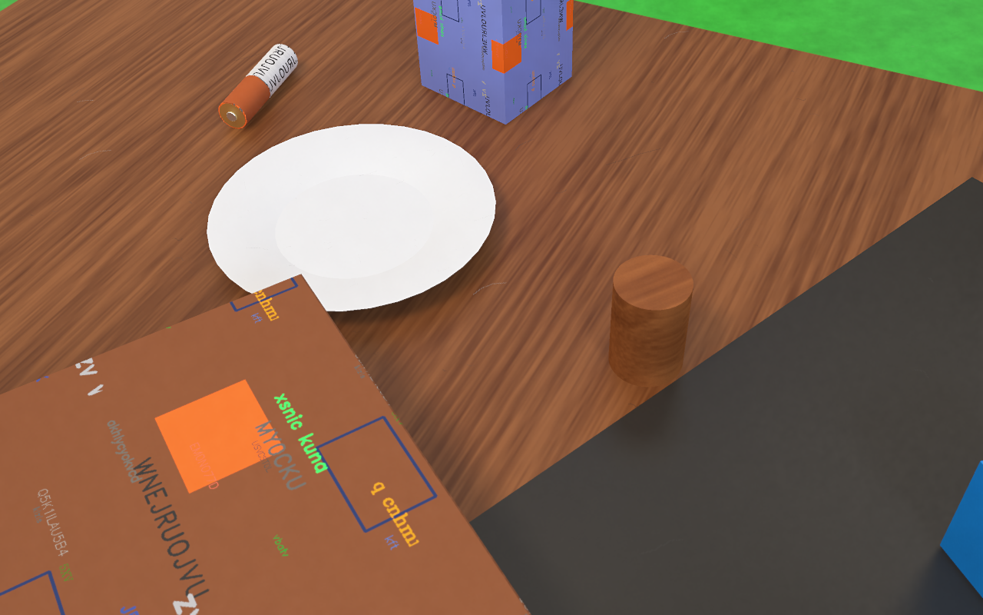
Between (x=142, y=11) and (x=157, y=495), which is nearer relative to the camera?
(x=157, y=495)

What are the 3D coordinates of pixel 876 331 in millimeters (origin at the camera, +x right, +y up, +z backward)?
(177, -11, -485)

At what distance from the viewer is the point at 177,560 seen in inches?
13.86

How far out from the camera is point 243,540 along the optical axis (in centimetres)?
35.7

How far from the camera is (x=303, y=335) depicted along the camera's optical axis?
42.3 centimetres

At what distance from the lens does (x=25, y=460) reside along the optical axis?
1.259ft

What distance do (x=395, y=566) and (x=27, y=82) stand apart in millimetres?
464

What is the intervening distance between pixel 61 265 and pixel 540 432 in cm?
26.6

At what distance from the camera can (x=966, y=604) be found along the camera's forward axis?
0.388 metres

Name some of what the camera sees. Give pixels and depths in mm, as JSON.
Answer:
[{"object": "plate", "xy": [353, 214], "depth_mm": 552}, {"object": "battery", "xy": [258, 86], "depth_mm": 619}]

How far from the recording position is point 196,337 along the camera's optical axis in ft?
1.392

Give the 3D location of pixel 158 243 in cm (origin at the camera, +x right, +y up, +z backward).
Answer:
(-17.2, 3.3, -54.8)

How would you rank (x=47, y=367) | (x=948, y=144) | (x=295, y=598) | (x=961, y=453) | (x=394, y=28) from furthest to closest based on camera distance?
(x=394, y=28) → (x=948, y=144) → (x=47, y=367) → (x=961, y=453) → (x=295, y=598)

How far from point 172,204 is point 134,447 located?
0.711ft

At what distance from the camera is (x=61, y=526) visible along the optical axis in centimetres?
36.3

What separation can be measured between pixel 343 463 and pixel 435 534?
0.045m

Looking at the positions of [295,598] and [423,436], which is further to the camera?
[423,436]

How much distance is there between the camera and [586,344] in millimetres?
487
